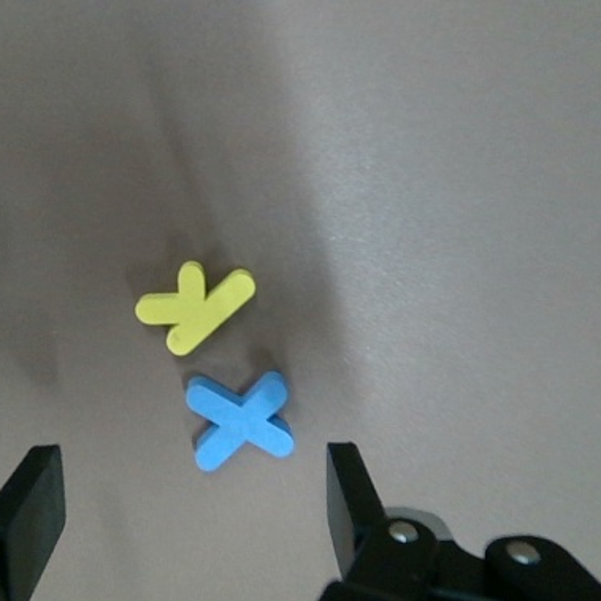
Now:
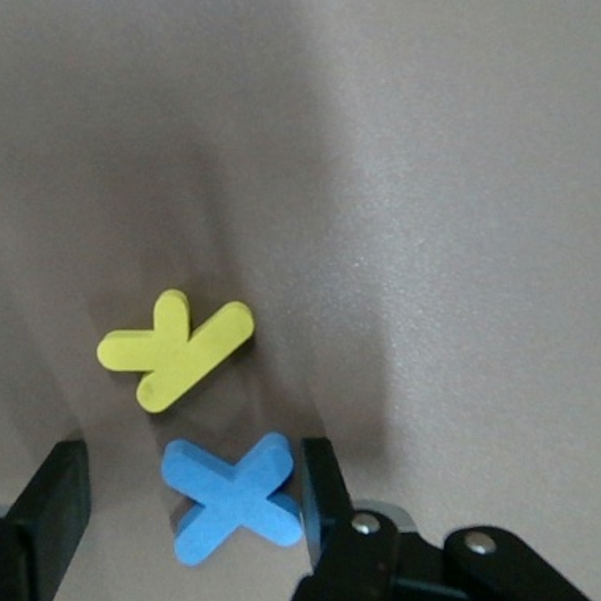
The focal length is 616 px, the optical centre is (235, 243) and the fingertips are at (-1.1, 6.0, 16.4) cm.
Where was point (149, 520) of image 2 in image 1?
[175, 436]
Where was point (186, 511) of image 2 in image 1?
[204, 430]
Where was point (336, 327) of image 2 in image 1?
[319, 287]
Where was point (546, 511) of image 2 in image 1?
[487, 426]
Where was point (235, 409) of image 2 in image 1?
[241, 352]
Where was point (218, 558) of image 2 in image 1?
[229, 466]
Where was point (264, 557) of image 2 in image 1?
[265, 465]
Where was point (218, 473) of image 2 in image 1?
[229, 400]
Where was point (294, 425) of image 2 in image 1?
[288, 364]
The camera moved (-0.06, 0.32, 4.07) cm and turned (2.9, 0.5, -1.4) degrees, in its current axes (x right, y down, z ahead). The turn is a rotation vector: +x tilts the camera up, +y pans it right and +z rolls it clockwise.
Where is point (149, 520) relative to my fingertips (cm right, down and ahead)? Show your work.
Same point in image 1: (175, 436)
Lens distortion: small
With the camera's turn undone = (175, 436) rotated by (-2.9, -0.5, 1.4) degrees = (163, 469)
Shift in y = 469 − 520 = -51 px
Pixels from centre = 469 − 243 = 226 px
Depth = (focal length × move down − pixels from centre × move ahead) ÷ shift = (616 × 0.32 − 226 × 4.07) ÷ (-51) = (197.12 − 919.82) ÷ (-51) = -722.7 ÷ (-51) = 14.2 cm
Right of the camera = (x − centre x) × depth ÷ focal length = (149 − 235) × 14.2 ÷ 616 = -2.0 cm
Down from the camera = (y − centre y) × depth ÷ focal length = (520 − 243) × 14.2 ÷ 616 = 6.4 cm
Offset = (right, down, depth) − fingertips = (-2.0, 6.4, 14.2) − (-1.1, 6.0, 16.4) = (-0.9, 0.4, -2.2) cm
Between the fingers? yes
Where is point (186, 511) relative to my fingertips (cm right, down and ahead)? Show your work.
Same point in image 1: (204, 430)
Lens distortion: small
With the camera's turn undone = (204, 430) rotated by (-2.9, -0.5, 1.4) degrees = (193, 464)
Shift in y = 464 − 511 = -47 px
Pixels from centre = 464 − 243 = 221 px
Depth = (focal length × move down − pixels from centre × move ahead) ÷ shift = (616 × 0.32 − 221 × 4.07) ÷ (-47) = (197.12 − 899.47) ÷ (-47) = -702.35 ÷ (-47) = 14.9 cm
Right of the camera = (x − centre x) × depth ÷ focal length = (186 − 235) × 14.9 ÷ 616 = -1.2 cm
Down from the camera = (y − centre y) × depth ÷ focal length = (511 − 243) × 14.9 ÷ 616 = 6.5 cm
Offset = (right, down, depth) − fingertips = (-1.2, 6.5, 14.9) − (-1.1, 6.0, 16.4) = (-0.1, 0.5, -1.5) cm
Between the fingers? yes
